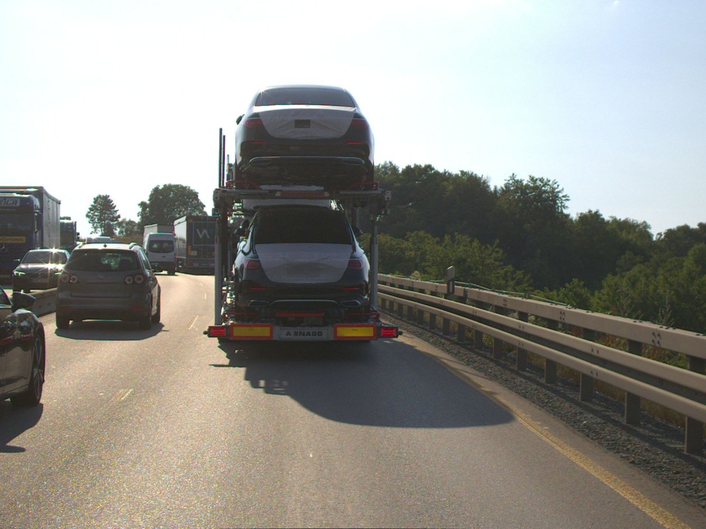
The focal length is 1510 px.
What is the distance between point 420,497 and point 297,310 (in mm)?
12204

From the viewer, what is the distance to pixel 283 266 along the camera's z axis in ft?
63.9

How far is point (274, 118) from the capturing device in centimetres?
1944

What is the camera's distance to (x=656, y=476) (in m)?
10.1

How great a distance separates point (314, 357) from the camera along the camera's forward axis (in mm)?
20400

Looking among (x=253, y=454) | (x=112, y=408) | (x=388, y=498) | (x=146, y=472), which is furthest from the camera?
(x=112, y=408)

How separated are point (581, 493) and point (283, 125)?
10776mm

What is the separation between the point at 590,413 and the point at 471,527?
599cm

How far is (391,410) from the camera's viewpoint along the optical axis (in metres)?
14.1

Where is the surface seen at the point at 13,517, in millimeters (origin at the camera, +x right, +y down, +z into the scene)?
(-1886, 1394, 8368)

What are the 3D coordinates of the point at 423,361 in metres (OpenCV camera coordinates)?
(0.95, 1.28, 20.20)

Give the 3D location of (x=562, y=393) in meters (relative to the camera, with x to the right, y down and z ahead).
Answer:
(2.20, 1.34, 15.95)

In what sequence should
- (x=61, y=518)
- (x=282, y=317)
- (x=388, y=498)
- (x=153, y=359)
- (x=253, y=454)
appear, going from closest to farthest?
(x=61, y=518), (x=388, y=498), (x=253, y=454), (x=153, y=359), (x=282, y=317)

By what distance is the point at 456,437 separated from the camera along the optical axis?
40.3 feet

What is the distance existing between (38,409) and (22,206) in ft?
160

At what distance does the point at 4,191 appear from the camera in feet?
205

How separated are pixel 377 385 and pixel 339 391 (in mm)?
985

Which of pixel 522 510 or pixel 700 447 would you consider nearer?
pixel 522 510

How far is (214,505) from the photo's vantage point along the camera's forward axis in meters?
8.87

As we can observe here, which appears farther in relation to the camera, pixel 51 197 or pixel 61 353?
pixel 51 197

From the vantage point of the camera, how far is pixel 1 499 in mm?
8952

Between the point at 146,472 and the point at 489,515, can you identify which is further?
the point at 146,472

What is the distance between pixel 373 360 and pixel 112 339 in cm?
545
